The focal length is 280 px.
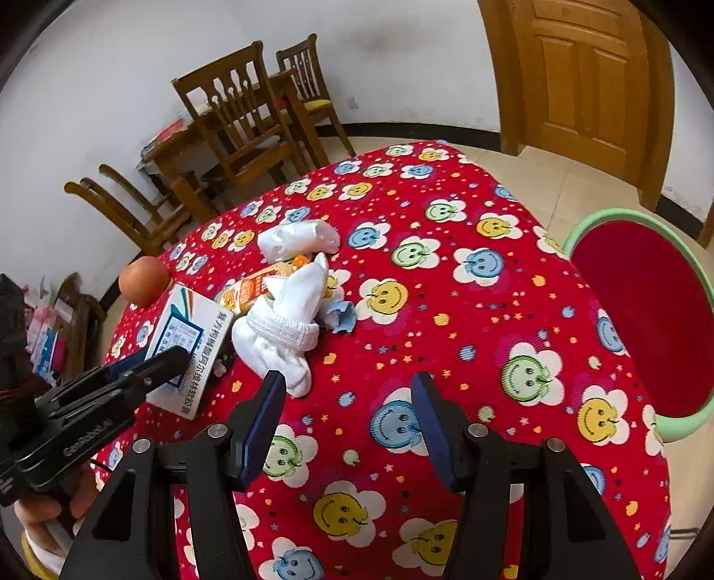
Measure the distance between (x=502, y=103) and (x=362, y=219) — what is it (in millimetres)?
1446

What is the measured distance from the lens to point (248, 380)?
0.588ft

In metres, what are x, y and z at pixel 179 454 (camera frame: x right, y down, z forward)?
(-0.053, 0.046, 0.064)

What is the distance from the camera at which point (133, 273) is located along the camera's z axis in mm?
283

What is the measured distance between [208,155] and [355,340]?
241.8cm

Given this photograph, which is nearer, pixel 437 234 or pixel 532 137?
pixel 437 234

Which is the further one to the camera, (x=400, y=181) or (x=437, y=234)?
(x=400, y=181)

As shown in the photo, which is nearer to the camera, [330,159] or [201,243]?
[201,243]

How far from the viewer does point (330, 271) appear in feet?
0.724

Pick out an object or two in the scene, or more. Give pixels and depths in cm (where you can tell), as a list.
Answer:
- red-lined basin (647,312)
- knotted white sock (281,330): 14.7 cm

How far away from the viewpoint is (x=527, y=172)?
1082 millimetres

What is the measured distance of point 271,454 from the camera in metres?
0.141

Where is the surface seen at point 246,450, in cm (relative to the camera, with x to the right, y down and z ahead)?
(-3.0, 4.2, 6.8)

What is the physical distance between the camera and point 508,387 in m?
0.124

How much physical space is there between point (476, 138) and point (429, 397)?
1.727 m

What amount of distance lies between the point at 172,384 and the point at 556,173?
1645 millimetres

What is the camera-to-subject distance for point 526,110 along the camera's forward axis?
1.041m

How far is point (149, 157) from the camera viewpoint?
73.5 cm
